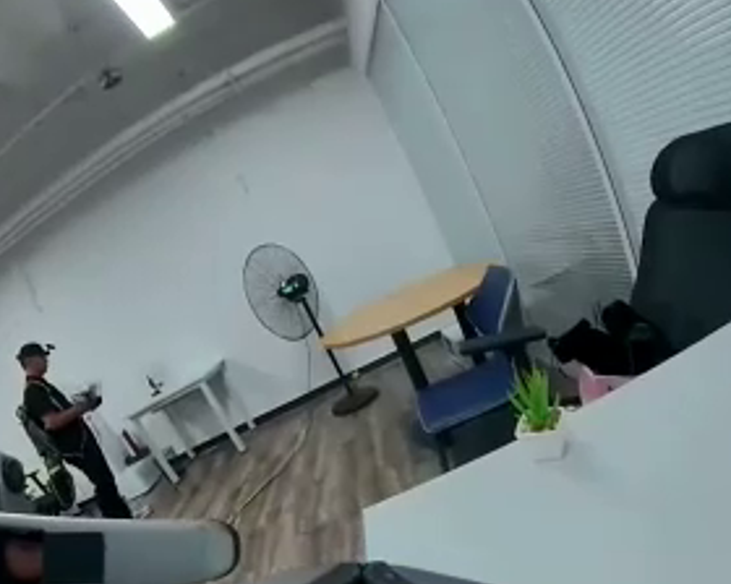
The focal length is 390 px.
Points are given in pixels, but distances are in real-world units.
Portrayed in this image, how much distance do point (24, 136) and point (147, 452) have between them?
2.99 m

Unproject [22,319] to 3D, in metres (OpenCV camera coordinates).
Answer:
(-3.558, 0.133, 3.353)

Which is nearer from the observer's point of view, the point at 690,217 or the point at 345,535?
the point at 690,217

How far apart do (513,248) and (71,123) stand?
345.2cm

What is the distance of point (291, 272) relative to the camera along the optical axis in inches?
117.80

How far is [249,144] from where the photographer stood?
3375 mm

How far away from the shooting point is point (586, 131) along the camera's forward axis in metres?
1.19

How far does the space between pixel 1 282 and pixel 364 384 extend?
394.4cm

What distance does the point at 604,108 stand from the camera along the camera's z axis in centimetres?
107.4

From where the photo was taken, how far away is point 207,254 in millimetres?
3407

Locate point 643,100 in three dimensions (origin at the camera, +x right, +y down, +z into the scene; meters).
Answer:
(0.727, -0.539, 0.912)

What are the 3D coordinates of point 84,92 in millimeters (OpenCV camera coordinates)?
(-2092, -1607, 2577)

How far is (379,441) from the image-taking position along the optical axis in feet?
7.45

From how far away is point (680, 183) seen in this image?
0.79 metres

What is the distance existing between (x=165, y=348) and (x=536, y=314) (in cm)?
313.1

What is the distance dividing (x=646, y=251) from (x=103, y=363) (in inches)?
165.41

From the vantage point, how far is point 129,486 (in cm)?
309.3

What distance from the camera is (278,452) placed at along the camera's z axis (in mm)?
2765

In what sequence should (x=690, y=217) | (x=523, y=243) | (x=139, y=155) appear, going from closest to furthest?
(x=690, y=217)
(x=523, y=243)
(x=139, y=155)

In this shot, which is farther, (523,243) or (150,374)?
(150,374)

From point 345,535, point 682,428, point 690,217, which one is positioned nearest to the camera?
point 682,428

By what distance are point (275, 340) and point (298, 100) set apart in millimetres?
2121
